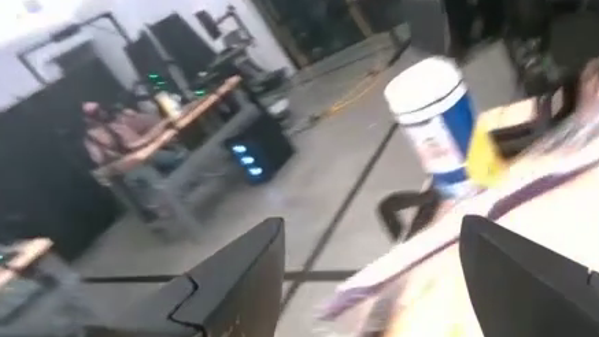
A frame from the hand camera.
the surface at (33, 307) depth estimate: 2913 mm
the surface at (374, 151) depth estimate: 3185 mm
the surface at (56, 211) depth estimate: 3782 mm
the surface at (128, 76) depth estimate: 4140 mm
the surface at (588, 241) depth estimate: 489 mm
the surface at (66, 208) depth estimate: 3820 mm
